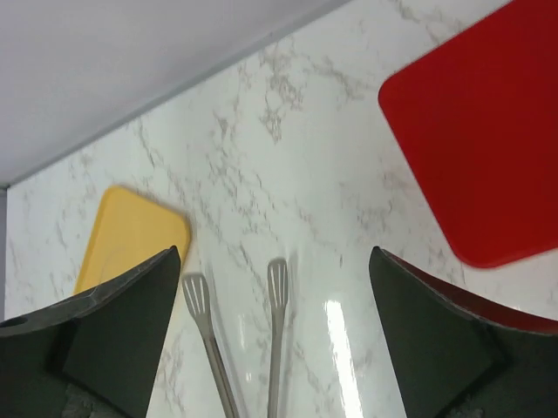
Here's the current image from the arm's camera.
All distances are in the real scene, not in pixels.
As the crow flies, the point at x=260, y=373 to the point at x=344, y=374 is 10.8 cm.
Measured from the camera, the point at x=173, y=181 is 52.1 cm away.
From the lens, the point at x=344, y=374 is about 35.8 cm away.
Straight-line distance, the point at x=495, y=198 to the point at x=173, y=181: 42.0 cm.
